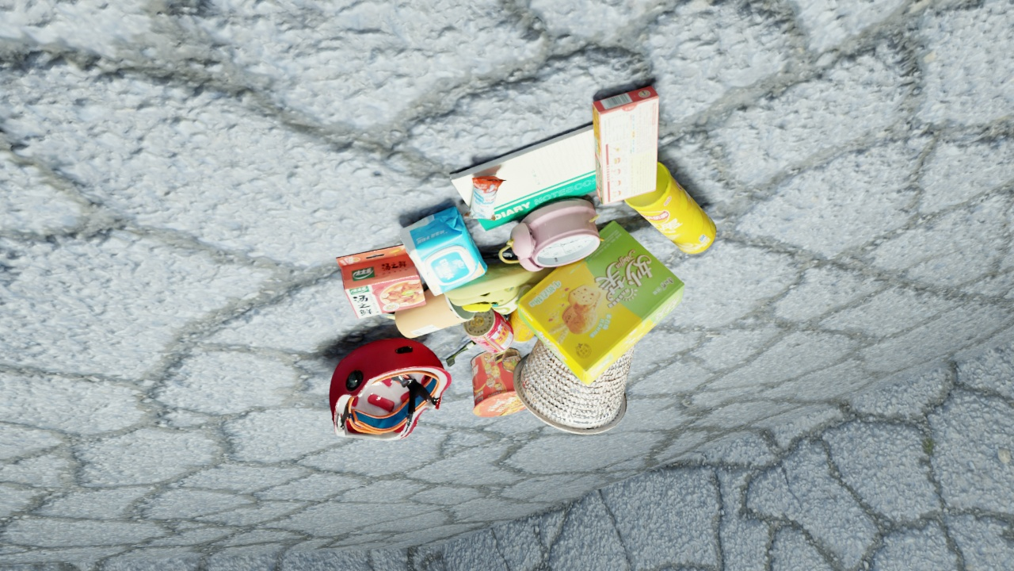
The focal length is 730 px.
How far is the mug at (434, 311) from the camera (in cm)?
120.0
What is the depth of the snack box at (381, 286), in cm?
110.8
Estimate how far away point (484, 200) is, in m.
0.95
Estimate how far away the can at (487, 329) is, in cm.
127.3
